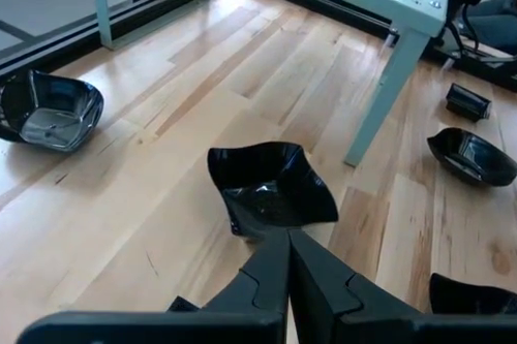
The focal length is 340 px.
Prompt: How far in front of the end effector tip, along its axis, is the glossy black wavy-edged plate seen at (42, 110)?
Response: 0.20 meters

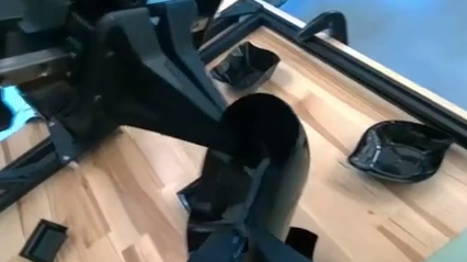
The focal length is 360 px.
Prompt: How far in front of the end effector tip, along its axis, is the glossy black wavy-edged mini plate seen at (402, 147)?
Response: 0.30 meters

